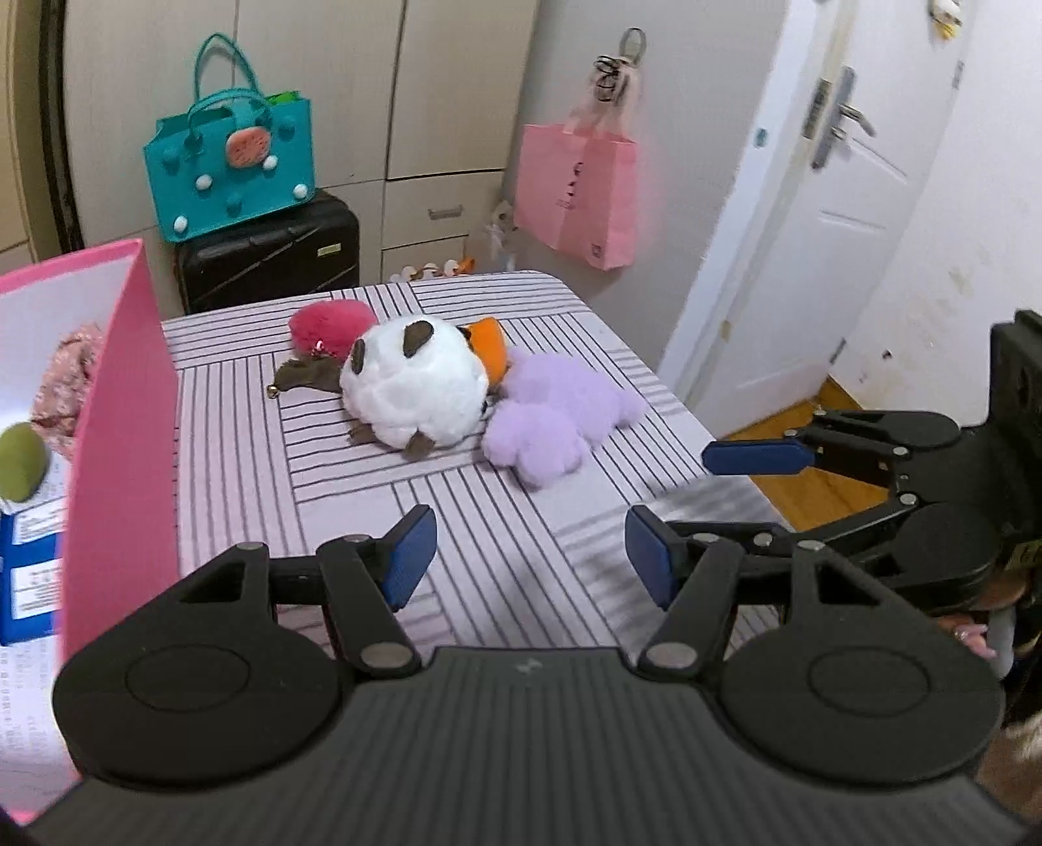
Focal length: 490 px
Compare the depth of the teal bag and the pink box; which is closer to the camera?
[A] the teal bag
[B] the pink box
[B] the pink box

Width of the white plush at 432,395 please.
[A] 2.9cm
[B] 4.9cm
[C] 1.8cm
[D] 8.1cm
[D] 8.1cm

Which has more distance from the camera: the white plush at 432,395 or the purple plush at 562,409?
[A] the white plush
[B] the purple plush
[B] the purple plush

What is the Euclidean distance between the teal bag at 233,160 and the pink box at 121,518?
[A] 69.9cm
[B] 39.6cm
[A] 69.9cm

